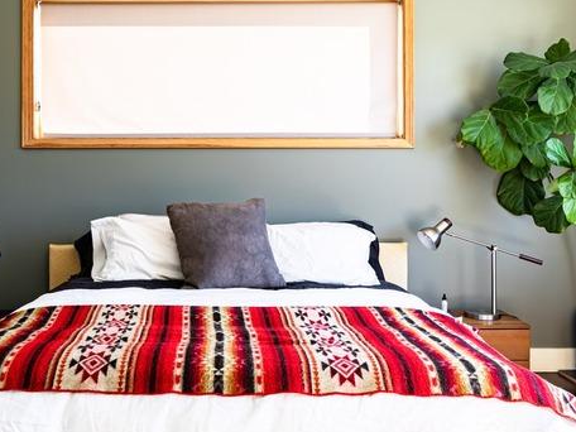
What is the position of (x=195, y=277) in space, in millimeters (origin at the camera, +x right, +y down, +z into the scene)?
(-432, 282, 2866)

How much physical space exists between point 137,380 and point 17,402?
0.32 metres

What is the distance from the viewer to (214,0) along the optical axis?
11.7 feet

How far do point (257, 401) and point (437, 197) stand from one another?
2337 millimetres

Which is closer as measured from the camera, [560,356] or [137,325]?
[137,325]

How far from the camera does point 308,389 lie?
170 cm

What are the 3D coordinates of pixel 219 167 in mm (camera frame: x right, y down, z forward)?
(-406, -287, 3610)

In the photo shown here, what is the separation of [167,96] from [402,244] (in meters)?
1.61

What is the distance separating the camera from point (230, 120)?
3.64 metres

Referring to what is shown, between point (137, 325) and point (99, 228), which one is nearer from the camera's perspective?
point (137, 325)

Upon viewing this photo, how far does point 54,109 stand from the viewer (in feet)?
11.6

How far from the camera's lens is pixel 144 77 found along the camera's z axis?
11.7 ft

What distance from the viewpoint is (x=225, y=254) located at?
2.90 meters

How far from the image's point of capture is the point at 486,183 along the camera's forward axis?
374 centimetres

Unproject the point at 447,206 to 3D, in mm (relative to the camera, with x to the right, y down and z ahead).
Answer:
(932, -60, 3724)

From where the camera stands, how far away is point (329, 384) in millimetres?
1715

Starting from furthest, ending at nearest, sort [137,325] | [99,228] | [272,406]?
1. [99,228]
2. [137,325]
3. [272,406]

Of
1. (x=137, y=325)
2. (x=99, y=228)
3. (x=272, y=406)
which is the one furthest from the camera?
(x=99, y=228)

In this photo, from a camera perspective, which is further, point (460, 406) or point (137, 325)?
point (137, 325)

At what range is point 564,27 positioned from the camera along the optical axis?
147 inches

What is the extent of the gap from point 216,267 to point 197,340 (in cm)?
95

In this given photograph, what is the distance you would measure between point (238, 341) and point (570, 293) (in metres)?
2.62

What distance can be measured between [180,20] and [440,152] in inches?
67.6
